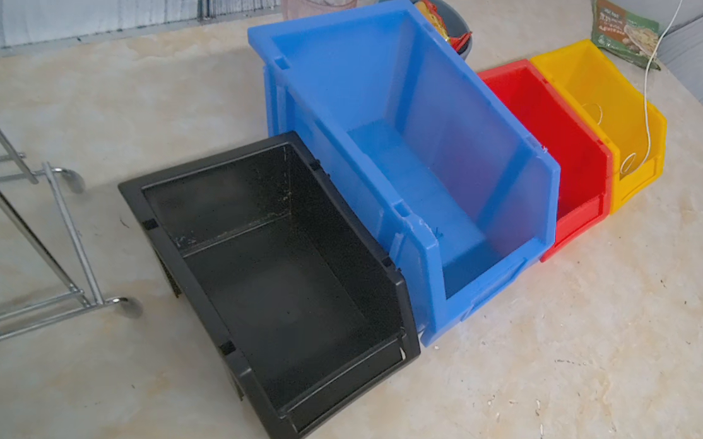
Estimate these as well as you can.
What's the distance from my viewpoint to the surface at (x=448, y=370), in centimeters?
33.2 cm
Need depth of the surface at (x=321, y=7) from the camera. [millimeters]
437 mm
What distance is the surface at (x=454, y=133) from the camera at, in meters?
0.394 m
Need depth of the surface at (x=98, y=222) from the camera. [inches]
14.8 in
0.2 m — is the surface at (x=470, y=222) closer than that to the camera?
No
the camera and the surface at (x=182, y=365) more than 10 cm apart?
Yes
